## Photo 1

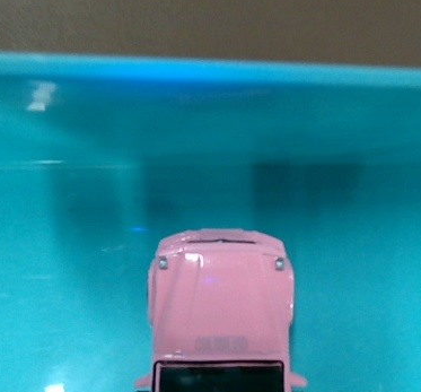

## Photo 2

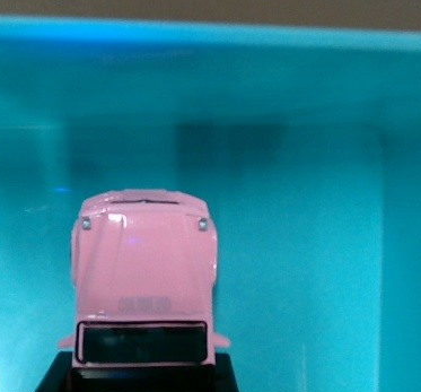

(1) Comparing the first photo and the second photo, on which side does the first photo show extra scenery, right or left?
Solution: left
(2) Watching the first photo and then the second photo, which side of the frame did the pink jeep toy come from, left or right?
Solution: right
